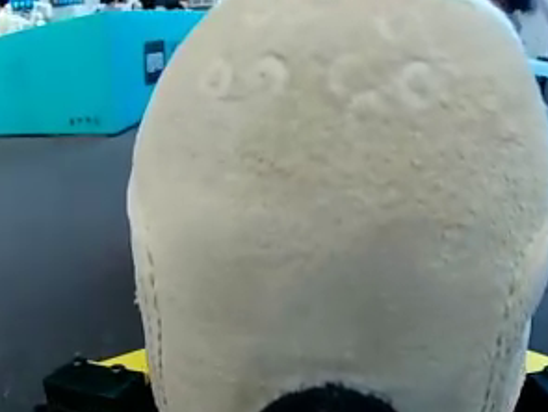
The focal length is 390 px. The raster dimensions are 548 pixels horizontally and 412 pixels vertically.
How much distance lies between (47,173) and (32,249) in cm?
14.2

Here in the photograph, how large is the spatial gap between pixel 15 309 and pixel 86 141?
284 mm

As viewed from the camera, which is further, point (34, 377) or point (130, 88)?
point (130, 88)

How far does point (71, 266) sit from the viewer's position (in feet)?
0.64

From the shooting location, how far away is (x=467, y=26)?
4.4cm

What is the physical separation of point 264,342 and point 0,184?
1.184 ft

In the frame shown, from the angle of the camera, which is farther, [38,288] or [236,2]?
[38,288]

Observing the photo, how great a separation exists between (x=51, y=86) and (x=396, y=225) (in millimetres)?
485

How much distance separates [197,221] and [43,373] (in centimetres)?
13.0

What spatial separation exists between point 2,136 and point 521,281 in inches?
23.55

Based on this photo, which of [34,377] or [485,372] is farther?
[34,377]

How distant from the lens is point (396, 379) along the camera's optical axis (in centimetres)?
4.9

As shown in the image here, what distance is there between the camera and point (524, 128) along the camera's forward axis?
0.147 ft

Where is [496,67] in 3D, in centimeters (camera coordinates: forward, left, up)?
(4.4, -2.9, 1.9)

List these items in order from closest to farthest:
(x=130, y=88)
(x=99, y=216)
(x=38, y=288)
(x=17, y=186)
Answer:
(x=38, y=288), (x=99, y=216), (x=17, y=186), (x=130, y=88)

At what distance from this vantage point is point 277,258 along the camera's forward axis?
50 millimetres

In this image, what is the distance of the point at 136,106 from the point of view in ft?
1.49

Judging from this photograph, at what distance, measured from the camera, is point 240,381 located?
0.05 meters

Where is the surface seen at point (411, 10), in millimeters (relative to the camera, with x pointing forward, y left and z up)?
(45, -17, 26)

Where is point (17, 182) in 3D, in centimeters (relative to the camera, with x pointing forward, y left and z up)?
(30.5, 23.7, 1.9)

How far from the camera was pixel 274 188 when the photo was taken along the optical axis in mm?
49

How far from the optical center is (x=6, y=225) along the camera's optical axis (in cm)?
23.6

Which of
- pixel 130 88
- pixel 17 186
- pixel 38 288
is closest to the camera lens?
pixel 38 288
